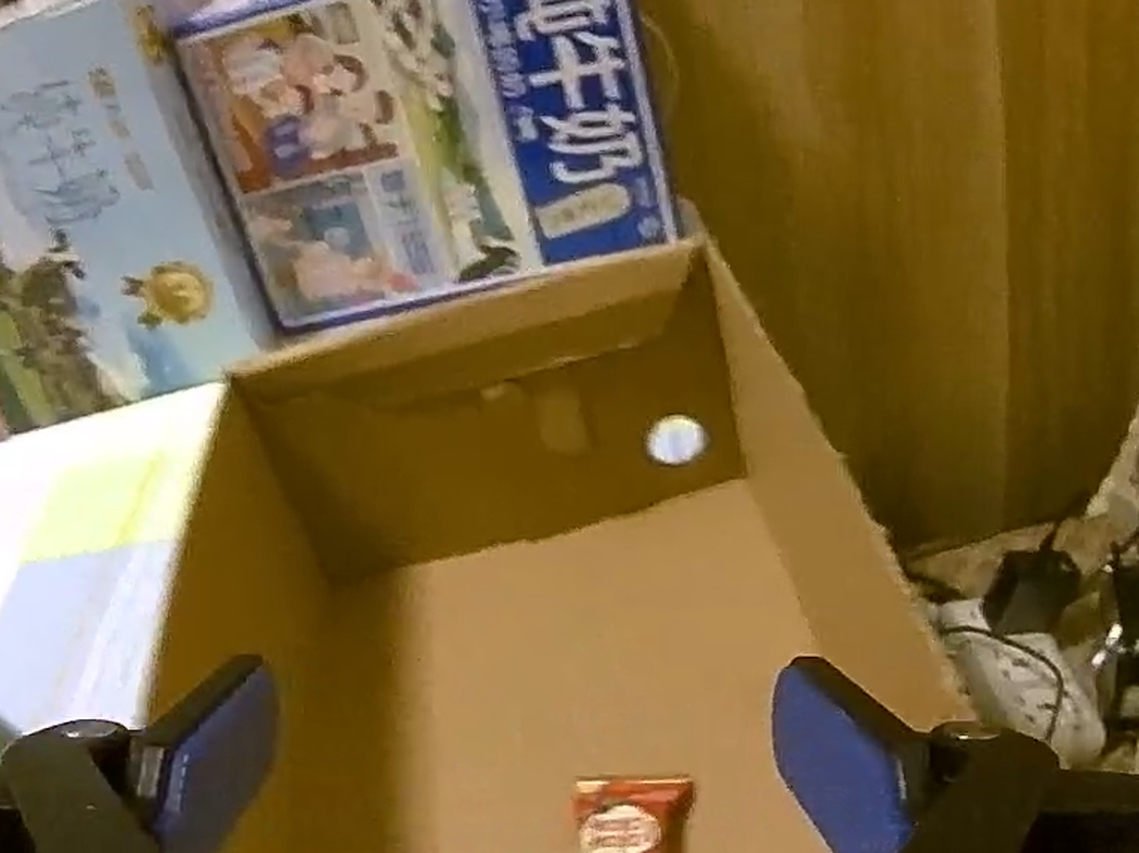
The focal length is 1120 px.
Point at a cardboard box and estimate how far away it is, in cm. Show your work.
Position in the image: (440, 122)
Edges: (224, 173), (643, 65)
Span in pixels = √((643 - 224)² + (173 - 65)²) = 433 px
Real span ≈ 26.9 cm
Depth = focal length × real span / span in pixels = 1120 × 26.9 / 433 = 69.6 cm
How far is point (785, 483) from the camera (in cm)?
41.3
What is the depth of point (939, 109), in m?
0.77
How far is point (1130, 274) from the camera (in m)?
0.86
